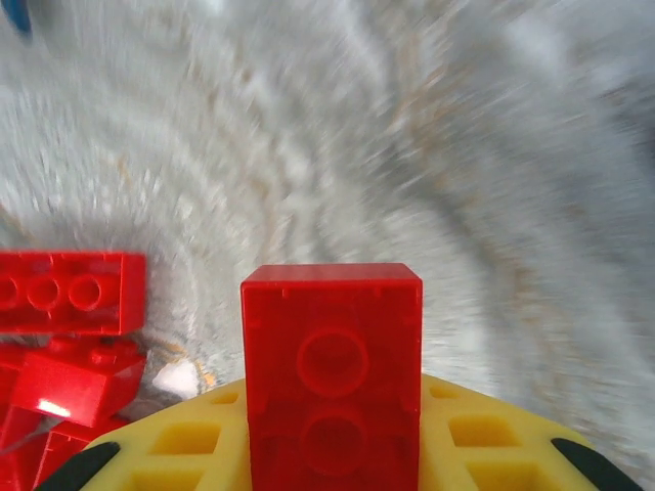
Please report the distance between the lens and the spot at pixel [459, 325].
Somewhere near 174 mm.

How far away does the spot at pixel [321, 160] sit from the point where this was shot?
I'd say 177 mm.

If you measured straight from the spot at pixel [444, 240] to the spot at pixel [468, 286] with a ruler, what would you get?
~23 mm

